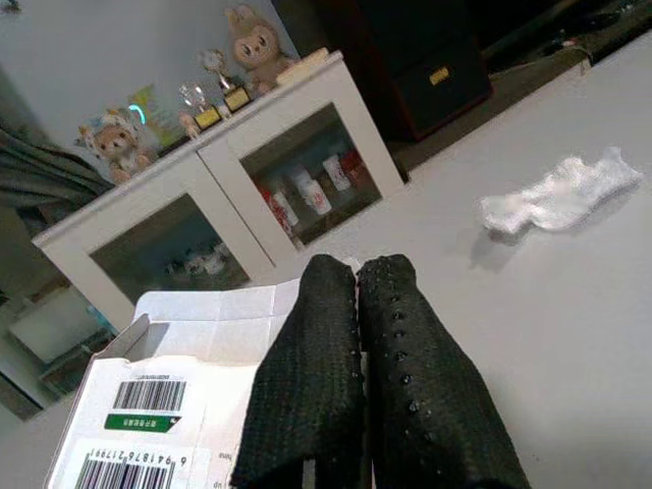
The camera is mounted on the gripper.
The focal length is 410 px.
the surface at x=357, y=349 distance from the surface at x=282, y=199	89.2 centimetres.
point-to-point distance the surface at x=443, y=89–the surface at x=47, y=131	94.8 centimetres.
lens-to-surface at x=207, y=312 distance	15.6 centimetres.
